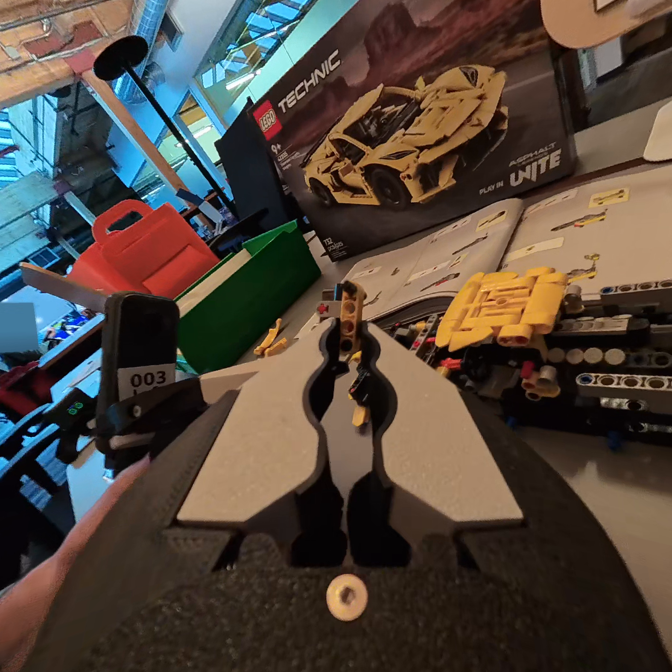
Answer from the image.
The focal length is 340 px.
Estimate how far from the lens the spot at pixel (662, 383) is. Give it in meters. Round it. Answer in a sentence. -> The spot at pixel (662, 383) lies at roughly 0.13 meters from the camera.
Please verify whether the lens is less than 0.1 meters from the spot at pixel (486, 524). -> Yes
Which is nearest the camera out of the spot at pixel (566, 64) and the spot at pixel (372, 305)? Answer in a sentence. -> Comparing the spot at pixel (566, 64) with the spot at pixel (372, 305), the nearer to the camera is the spot at pixel (372, 305).
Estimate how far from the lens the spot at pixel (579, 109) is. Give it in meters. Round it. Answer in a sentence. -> Measured from the camera, the spot at pixel (579, 109) is 1.99 meters away.
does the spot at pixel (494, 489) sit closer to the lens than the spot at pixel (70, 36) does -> Yes
